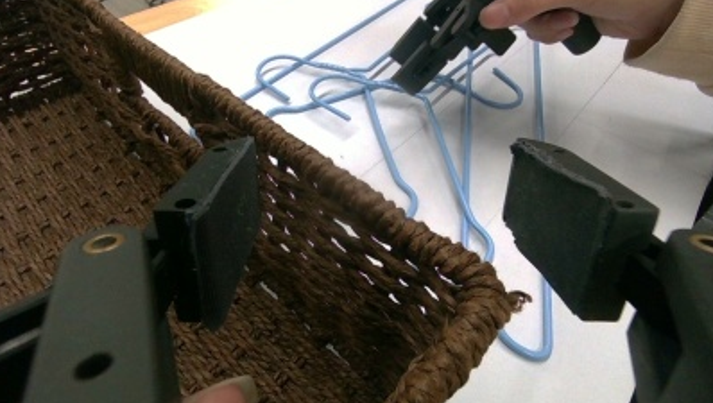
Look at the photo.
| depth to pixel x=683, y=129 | 34.4 centimeters |
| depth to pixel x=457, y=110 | 34.6 centimeters |
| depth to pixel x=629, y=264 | 7.8 centimeters |
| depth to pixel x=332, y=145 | 30.7 centimeters |
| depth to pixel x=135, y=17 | 46.4 centimeters |
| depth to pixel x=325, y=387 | 18.7 centimeters |
